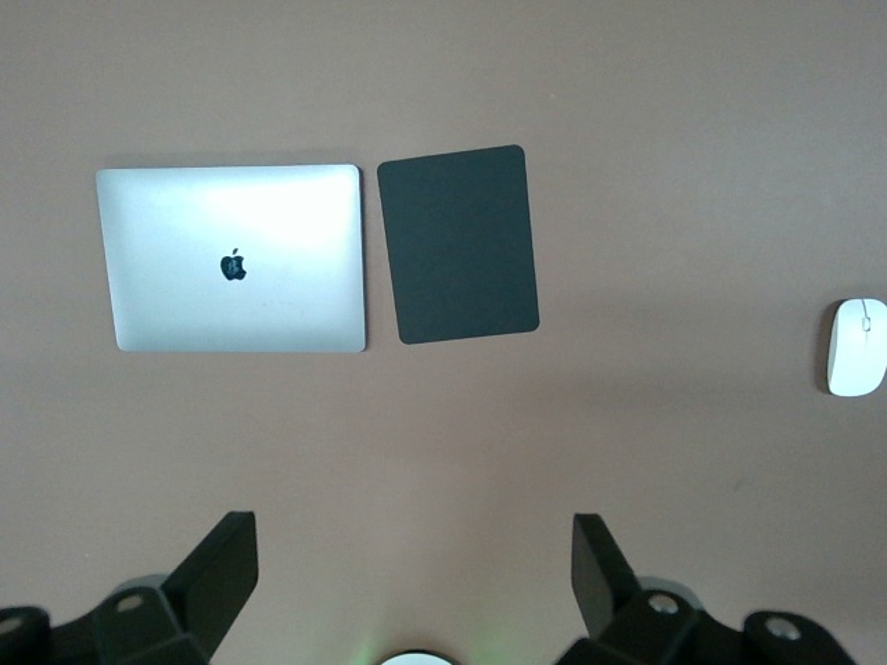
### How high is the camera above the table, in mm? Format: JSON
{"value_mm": 620}

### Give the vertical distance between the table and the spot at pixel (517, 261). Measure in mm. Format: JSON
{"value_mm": 0}

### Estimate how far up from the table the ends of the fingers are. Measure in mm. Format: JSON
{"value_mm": 471}

